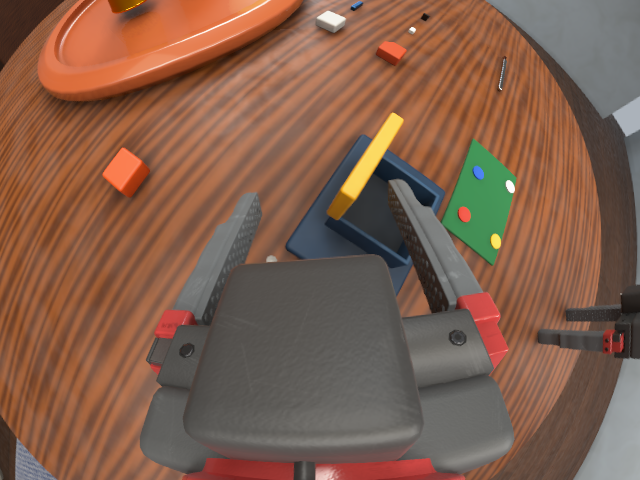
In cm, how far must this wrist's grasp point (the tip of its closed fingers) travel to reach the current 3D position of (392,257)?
6.8

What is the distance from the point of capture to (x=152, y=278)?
0.194 meters

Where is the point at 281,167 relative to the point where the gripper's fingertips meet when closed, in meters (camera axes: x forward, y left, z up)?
(0.063, 0.036, 0.037)

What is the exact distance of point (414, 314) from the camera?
0.731 feet

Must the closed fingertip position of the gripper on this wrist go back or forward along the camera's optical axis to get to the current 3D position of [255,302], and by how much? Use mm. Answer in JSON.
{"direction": "back", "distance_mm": 123}

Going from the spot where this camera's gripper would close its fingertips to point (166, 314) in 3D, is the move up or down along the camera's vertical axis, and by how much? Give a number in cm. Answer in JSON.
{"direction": "down", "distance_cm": 5.2}

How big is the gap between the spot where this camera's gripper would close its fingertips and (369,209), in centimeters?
6.4

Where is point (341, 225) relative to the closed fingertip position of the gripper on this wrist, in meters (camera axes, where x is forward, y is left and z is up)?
(0.025, -0.013, -0.016)

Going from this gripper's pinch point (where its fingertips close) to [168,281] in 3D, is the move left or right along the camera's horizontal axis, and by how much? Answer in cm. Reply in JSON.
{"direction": "left", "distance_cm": 12.7}

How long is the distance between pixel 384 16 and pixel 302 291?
1.457 ft

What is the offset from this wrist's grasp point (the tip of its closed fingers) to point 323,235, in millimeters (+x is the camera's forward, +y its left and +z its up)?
(44, -1, -23)

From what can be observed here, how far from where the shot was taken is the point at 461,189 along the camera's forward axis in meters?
0.251

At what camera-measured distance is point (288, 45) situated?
0.260 m

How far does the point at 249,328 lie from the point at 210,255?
8.1 cm

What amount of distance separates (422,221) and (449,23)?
0.473m

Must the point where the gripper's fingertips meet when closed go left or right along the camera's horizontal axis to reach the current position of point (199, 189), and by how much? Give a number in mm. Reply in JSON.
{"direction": "left", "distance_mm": 106}

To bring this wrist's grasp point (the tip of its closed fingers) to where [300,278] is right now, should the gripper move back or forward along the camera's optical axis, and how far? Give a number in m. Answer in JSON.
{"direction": "back", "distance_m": 0.119}

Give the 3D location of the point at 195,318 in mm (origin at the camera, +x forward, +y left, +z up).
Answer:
(83, 43, -27)

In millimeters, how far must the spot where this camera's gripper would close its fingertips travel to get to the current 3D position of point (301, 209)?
61

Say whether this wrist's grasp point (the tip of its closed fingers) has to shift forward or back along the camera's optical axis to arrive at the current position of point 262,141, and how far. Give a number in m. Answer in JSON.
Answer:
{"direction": "forward", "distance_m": 0.065}
